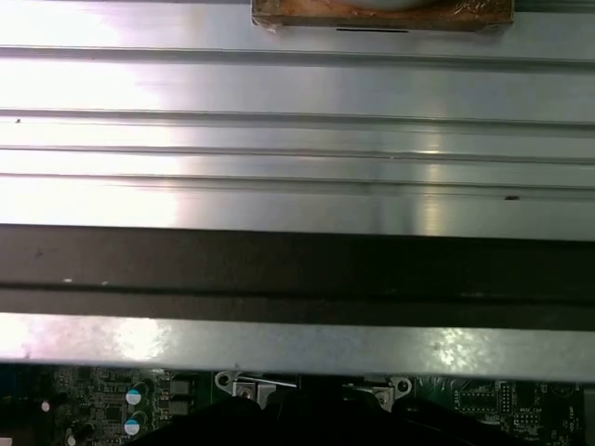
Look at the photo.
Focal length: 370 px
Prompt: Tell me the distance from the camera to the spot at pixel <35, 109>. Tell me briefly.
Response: Roughly 23.0 centimeters.

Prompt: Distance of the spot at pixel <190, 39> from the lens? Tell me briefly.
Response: It's 22.8 centimeters away.

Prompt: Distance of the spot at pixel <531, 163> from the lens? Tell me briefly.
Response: Roughly 23.1 centimeters from the viewpoint.

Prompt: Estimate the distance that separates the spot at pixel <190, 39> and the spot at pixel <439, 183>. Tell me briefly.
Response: Roughly 18.0 centimeters in a straight line.

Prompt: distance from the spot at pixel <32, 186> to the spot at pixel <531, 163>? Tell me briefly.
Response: It comes to 31.7 centimeters.

